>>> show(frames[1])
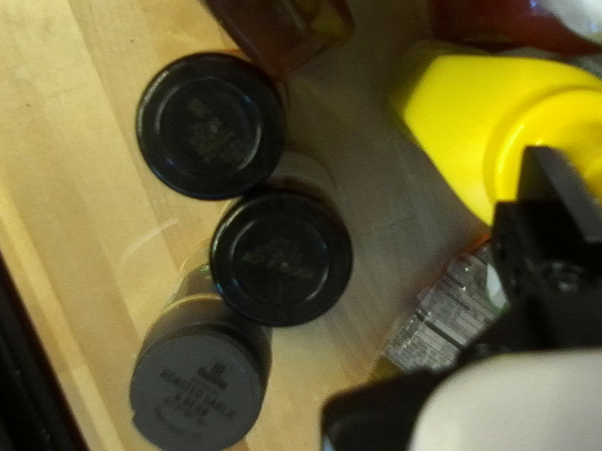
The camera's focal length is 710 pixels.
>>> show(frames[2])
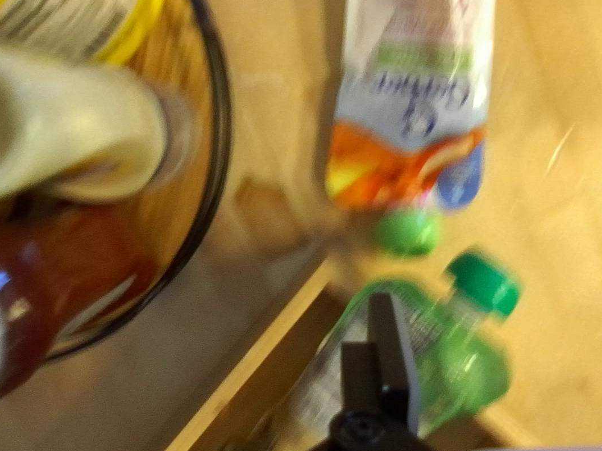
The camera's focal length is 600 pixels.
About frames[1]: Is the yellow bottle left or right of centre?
right
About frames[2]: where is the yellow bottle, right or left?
left
